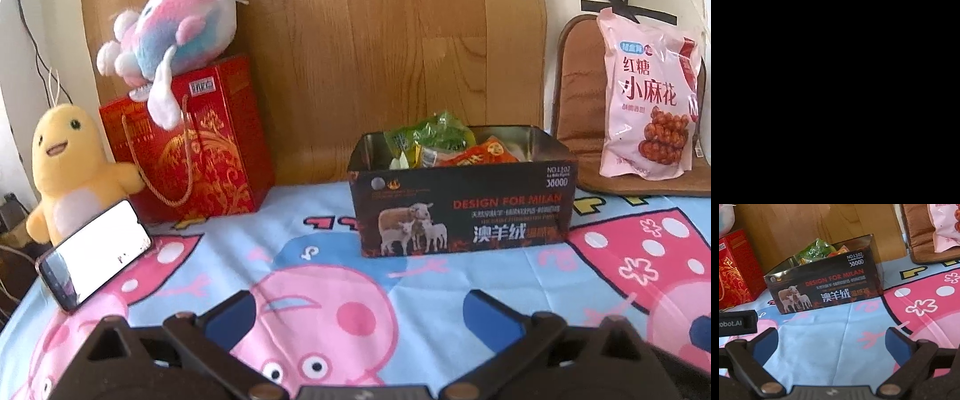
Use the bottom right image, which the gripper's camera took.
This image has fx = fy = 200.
Is the brown cushion @ (914, 218) more than 79 cm from where the picture was taken? True or false?
False
Is point (916, 275) more than 72 cm from where the picture was taken? True or false?
False
Is point (932, 394) more than 2 cm from where the picture was taken? True or false?
True
